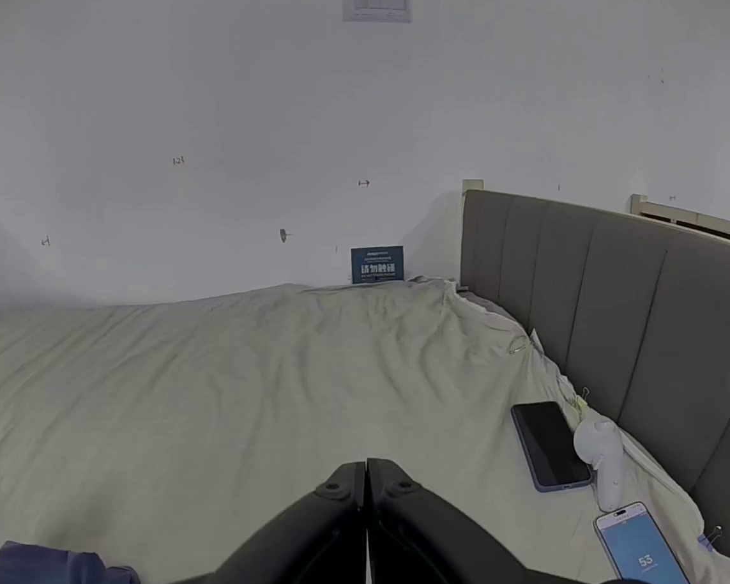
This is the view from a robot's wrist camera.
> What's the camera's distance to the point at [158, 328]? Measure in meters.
The point at [158, 328] sits about 0.895 meters away.
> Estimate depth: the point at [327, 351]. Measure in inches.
Around 29.1 inches.
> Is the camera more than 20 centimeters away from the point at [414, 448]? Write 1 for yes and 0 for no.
1
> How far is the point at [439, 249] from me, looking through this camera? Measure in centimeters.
I'd estimate 126.0 centimeters.
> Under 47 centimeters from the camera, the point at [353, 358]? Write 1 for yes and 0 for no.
0
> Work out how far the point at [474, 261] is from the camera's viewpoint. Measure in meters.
That's 1.020 meters.
